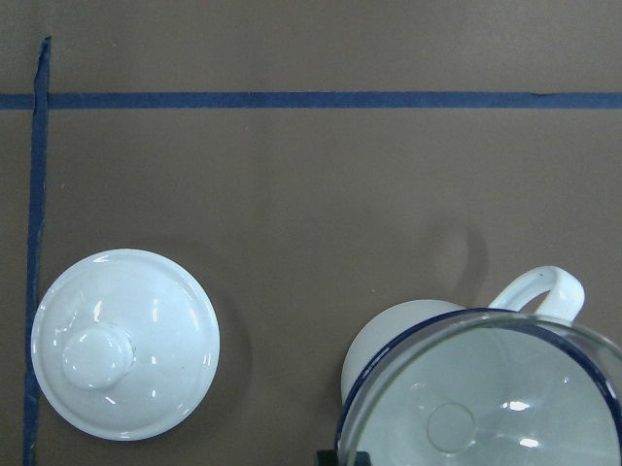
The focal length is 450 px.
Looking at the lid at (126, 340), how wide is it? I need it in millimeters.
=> Around 104 mm across.
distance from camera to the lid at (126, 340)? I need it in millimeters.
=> Maybe 234 mm.
